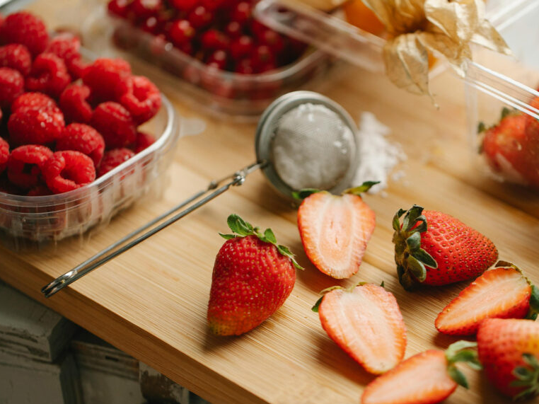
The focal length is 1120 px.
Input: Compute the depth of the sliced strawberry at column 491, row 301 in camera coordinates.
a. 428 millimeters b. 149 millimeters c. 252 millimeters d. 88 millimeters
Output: a
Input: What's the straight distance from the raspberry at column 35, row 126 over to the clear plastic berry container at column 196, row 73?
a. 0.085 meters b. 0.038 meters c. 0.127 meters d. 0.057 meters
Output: c
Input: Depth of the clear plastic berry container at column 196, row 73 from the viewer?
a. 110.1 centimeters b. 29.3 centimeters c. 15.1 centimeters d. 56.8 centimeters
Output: d
